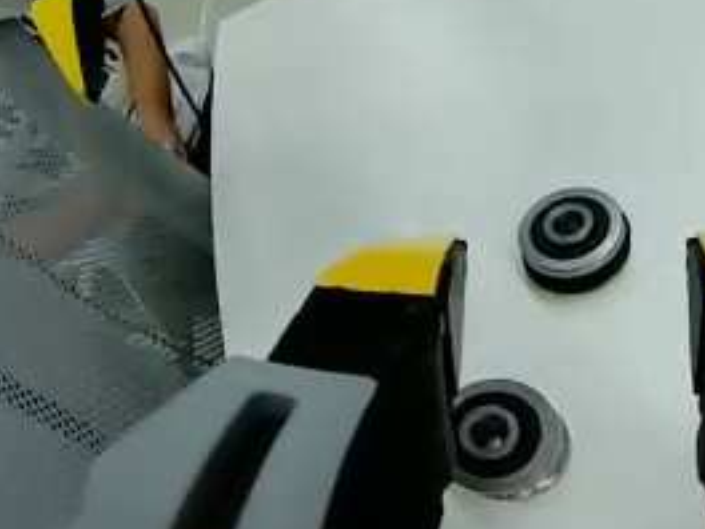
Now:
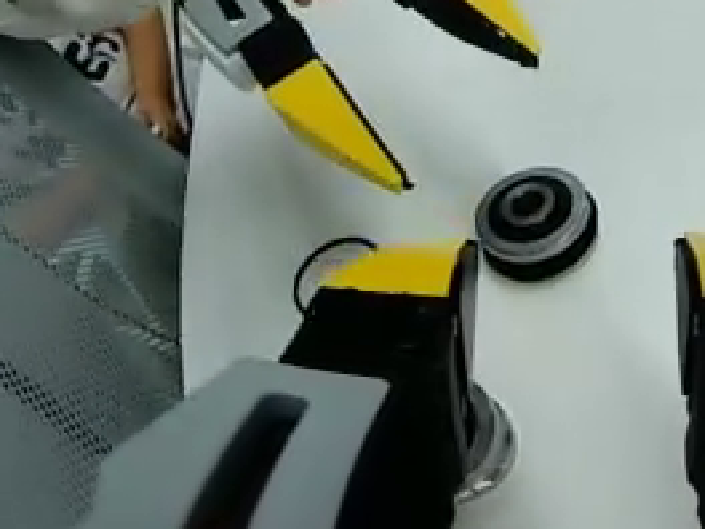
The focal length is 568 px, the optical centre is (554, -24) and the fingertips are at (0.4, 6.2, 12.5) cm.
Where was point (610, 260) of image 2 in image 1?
[645, 277]
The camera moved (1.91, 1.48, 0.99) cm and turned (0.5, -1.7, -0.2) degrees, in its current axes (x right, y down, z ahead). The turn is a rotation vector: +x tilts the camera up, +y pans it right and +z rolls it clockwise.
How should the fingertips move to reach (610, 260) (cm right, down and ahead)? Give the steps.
Match in image 1: (645, 277)
Lens distortion: too large to triangulate
Depth ~ 17.9 cm
Right of the camera ~ 1.9 cm
Down from the camera ~ 9.9 cm
From the fingertips = (right, down, depth) - fingertips = (1.9, 9.9, 17.9) - (0.4, 6.2, 12.5) = (1.5, 3.7, 5.4) cm
Between the fingers? no
